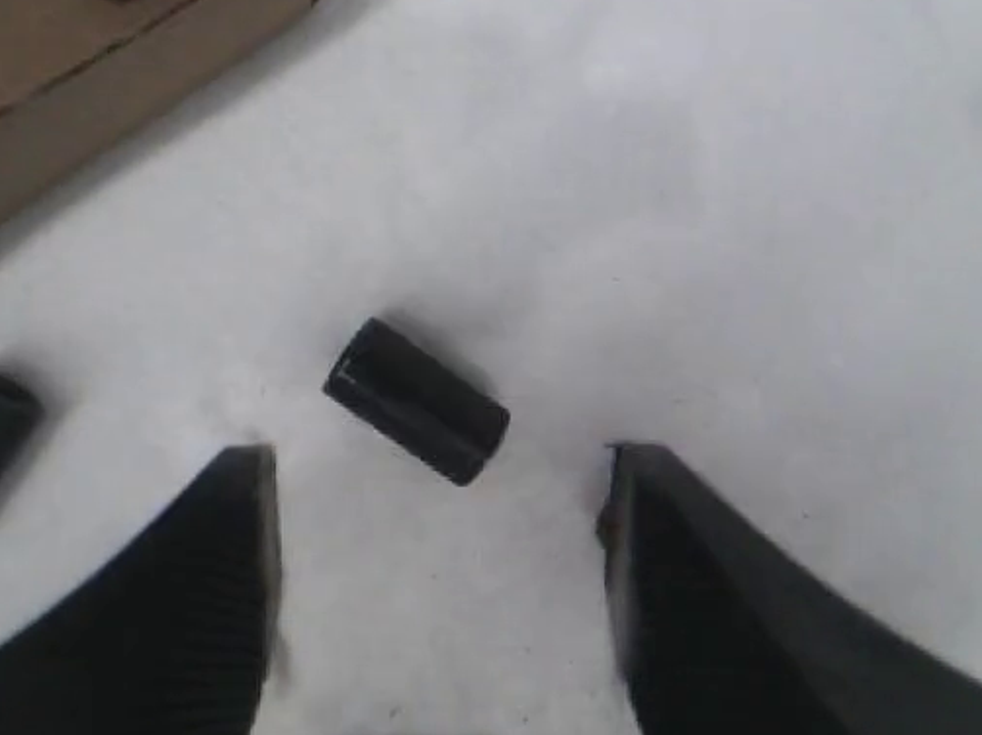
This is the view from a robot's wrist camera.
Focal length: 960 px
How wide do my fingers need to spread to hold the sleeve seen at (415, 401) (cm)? 1.8 cm
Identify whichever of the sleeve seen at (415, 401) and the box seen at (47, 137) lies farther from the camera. the sleeve
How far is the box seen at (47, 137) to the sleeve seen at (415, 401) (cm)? 7.9 cm
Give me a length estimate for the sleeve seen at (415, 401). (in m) 0.034 m
